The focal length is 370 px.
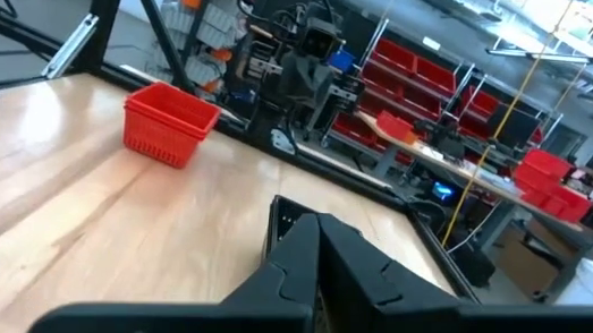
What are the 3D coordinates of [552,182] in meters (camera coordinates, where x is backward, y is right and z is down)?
(-2.611, 1.771, 0.114)

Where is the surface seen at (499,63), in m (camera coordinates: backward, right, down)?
(-4.441, 2.398, -1.217)

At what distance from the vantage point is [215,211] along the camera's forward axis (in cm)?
45.6

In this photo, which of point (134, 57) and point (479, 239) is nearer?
point (479, 239)

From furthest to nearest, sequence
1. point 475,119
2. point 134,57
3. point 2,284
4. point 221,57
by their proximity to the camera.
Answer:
1. point 475,119
2. point 134,57
3. point 221,57
4. point 2,284

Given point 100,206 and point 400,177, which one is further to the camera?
point 400,177

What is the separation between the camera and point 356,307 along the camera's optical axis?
0.224ft

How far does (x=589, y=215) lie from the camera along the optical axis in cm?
294.5

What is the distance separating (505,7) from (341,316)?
16.692 feet

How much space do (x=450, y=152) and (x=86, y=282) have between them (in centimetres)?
318.5

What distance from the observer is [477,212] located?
3464 millimetres

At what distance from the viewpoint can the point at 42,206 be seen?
31.9 centimetres

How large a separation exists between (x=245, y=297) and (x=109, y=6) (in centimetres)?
73.5

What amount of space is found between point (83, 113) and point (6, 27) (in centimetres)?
32.5

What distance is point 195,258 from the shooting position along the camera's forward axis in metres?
0.357

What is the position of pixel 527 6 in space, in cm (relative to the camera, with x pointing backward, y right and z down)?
(-413.3, 254.2, -176.9)

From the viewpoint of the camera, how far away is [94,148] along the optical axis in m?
0.450

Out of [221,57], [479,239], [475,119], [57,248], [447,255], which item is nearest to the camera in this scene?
[57,248]

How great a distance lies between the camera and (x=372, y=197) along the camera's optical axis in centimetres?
78.2

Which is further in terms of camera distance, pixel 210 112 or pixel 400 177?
pixel 400 177

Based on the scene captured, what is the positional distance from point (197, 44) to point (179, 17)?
21.3 centimetres

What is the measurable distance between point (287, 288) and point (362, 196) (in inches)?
28.64

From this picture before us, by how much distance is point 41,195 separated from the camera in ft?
1.088
